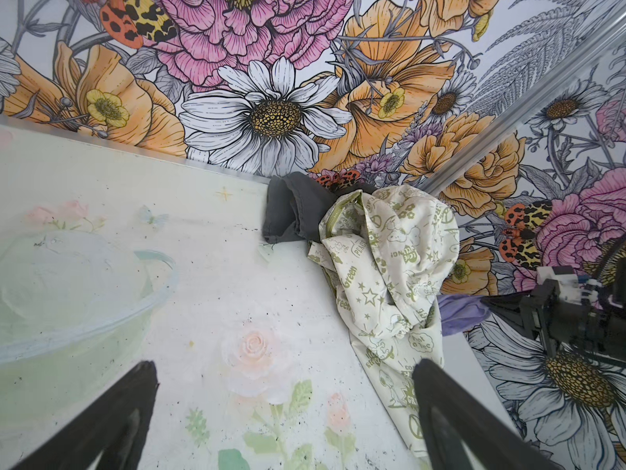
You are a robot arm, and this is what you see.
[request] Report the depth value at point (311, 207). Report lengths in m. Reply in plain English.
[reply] Depth: 0.552 metres.
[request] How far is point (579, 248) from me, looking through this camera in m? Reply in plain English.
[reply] Looks like 0.625 metres.
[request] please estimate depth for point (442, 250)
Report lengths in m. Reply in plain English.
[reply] It's roughly 0.497 metres from the lens.
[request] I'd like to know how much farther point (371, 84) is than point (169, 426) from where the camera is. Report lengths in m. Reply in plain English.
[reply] Around 0.253 metres, I think.
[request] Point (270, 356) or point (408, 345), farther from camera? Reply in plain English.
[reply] The farther one is point (408, 345).
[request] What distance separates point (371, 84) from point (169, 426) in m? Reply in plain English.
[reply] It's about 0.595 metres.
